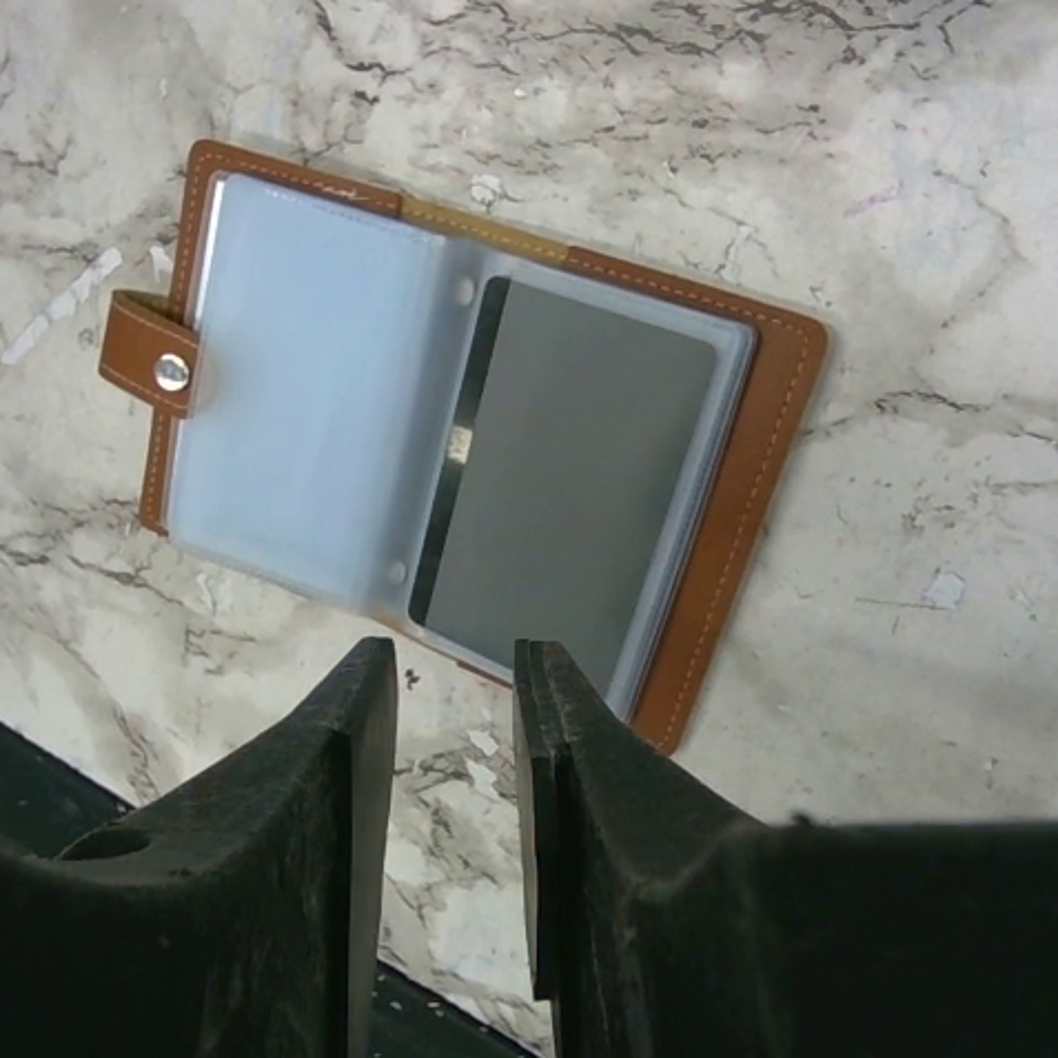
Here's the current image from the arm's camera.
Prompt: Lit by the same flash from equal distance, which of the grey credit card at column 588, row 382 or the card holder at column 477, row 415 would block less of the light?
Response: the grey credit card

Prompt: If someone subtracted the length of the card holder at column 477, row 415 from the length of the grey credit card at column 588, row 382 and got a positive number, did they make an error?
Response: yes

